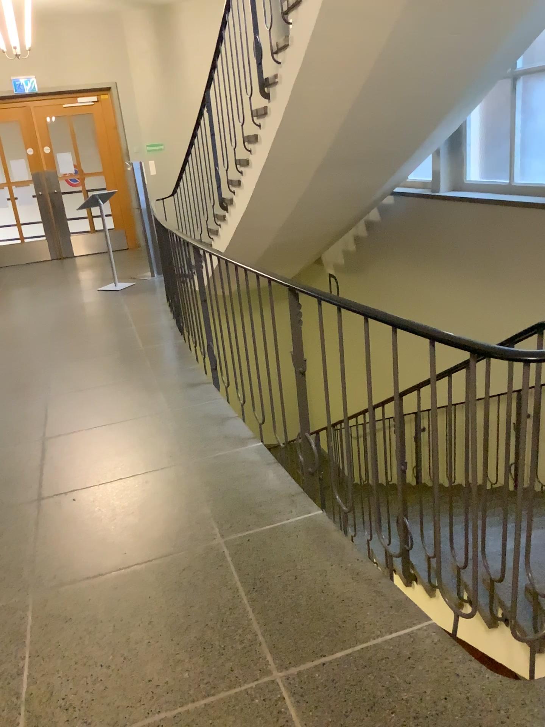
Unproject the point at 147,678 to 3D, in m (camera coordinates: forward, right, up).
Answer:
(1.72, -0.35, -0.92)

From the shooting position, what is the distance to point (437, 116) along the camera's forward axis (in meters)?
4.14

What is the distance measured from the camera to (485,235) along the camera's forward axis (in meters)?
4.78

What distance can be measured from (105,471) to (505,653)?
6.12ft

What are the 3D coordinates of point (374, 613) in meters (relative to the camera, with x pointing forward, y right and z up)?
(1.86, 0.32, -0.80)

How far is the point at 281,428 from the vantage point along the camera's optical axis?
2.74 meters

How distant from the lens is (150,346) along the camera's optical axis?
471cm

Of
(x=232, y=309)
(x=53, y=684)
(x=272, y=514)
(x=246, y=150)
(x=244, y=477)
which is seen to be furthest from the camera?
(x=246, y=150)

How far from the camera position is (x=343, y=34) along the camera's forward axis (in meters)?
3.22

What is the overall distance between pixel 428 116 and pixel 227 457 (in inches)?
108

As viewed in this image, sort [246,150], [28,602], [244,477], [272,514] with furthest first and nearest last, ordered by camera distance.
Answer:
[246,150] > [244,477] > [272,514] > [28,602]

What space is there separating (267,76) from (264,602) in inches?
132

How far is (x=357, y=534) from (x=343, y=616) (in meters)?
1.74

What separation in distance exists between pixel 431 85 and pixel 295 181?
131cm

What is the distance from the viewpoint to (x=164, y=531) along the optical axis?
94.2 inches

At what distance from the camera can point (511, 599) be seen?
1972 mm

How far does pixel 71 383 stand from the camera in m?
4.12

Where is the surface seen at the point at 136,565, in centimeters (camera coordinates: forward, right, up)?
(220, -49, -77)

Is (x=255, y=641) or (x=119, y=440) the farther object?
(x=119, y=440)

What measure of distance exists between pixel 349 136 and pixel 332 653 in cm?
336

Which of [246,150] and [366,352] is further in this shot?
[246,150]

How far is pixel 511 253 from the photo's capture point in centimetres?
462

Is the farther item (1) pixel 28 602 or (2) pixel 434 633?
(1) pixel 28 602
